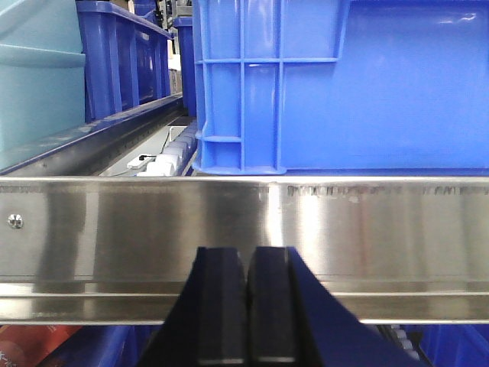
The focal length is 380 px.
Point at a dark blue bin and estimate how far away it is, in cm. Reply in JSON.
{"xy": [182, 23], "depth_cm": 65.3}
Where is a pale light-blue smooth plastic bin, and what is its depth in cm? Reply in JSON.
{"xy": [338, 87], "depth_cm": 27.8}
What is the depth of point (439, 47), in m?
0.271
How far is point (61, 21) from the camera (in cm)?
44.5
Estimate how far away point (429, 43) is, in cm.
27.0
